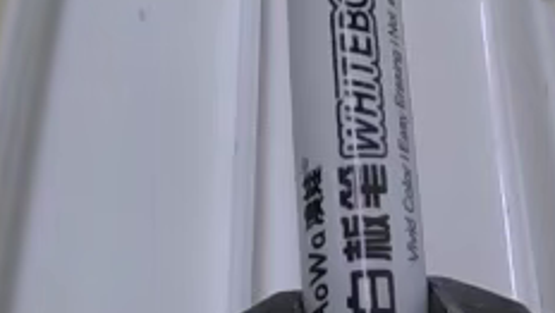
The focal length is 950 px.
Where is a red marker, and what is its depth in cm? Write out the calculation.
Position in the image: (355, 158)
Edge pixels: (301, 259), (423, 250)
Size in pixels = √((423 − 301)² + (259 − 250)²) = 122 px
True size ≈ 1.2 cm
Depth = focal length × true size ÷ size in pixels = 950 × 1.2 ÷ 122 = 9.3 cm
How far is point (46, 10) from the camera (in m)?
0.189
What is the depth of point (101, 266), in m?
0.166
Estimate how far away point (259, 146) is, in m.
0.183
